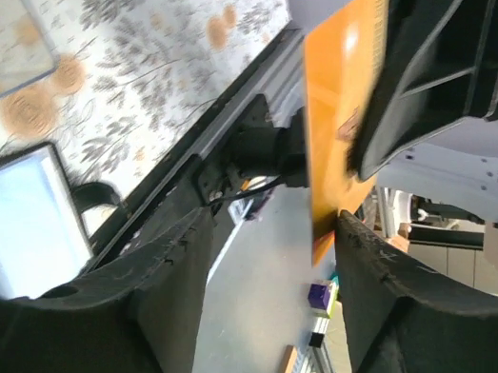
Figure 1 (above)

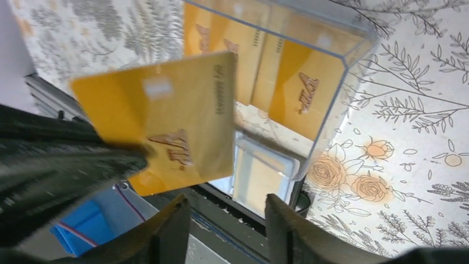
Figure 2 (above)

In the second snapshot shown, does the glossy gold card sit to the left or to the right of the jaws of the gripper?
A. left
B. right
A.
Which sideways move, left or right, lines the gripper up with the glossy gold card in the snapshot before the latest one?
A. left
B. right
B.
